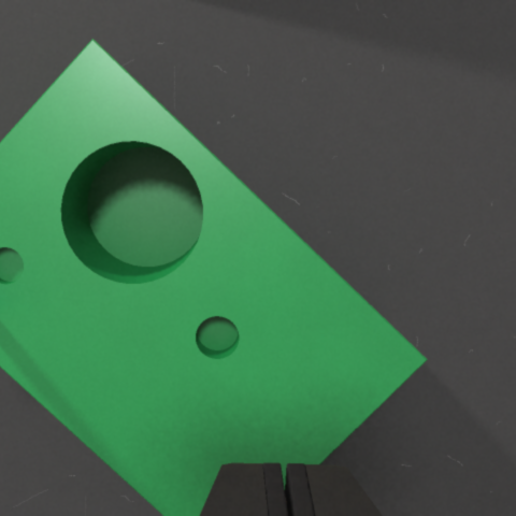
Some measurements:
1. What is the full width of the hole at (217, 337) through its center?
0.017m
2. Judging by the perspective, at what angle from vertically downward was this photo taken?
7 degrees
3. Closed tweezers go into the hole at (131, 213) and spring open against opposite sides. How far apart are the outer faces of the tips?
0.054m
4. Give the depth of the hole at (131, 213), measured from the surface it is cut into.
0.051m
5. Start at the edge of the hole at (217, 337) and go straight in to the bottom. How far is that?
0.013m
